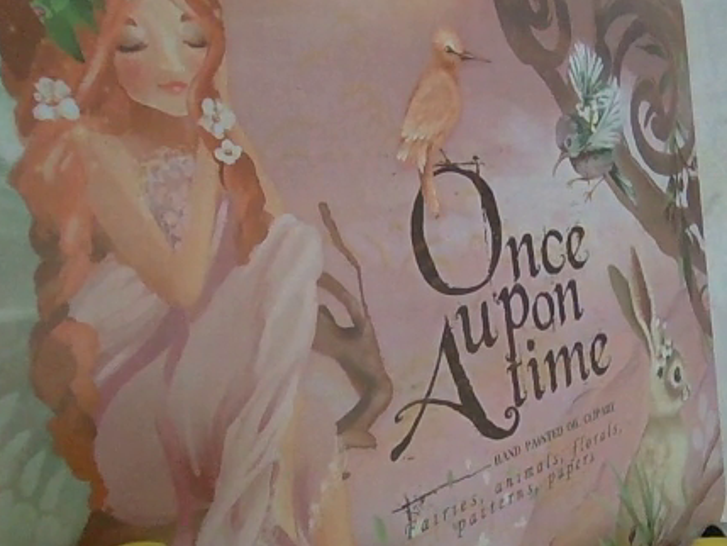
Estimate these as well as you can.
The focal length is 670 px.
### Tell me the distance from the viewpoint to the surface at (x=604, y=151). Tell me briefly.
About 7 in from the camera.

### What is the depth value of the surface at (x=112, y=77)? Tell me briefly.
Maybe 4 in.

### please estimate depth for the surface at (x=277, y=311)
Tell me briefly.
About 5 in from the camera.

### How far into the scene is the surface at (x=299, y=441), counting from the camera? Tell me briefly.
The camera is 5 in from the surface at (x=299, y=441).

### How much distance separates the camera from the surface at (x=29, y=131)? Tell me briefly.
Looks like 4 in.

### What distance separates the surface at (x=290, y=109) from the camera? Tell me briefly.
I'd estimate 5 in.

